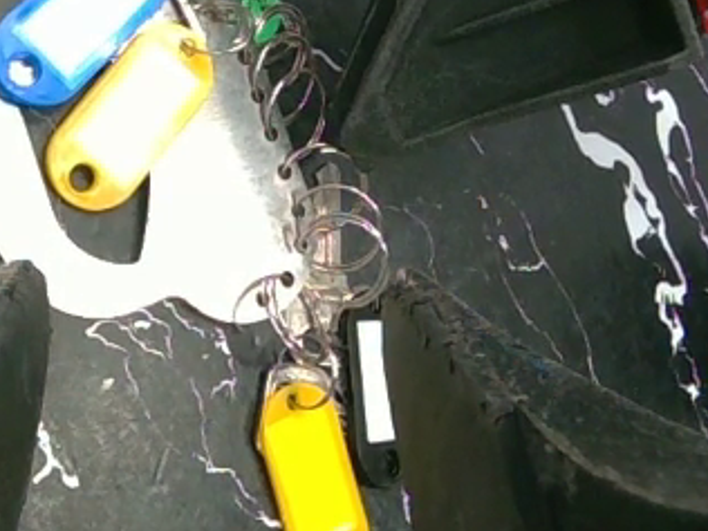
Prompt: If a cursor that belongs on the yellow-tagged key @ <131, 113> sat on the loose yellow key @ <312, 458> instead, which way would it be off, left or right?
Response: right

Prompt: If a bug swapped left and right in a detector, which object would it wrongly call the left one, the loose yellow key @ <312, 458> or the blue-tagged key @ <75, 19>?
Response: the loose yellow key

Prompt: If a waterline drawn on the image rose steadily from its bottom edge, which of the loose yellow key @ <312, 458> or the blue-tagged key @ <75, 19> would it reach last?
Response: the blue-tagged key

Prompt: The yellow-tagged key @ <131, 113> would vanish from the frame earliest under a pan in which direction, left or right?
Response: right

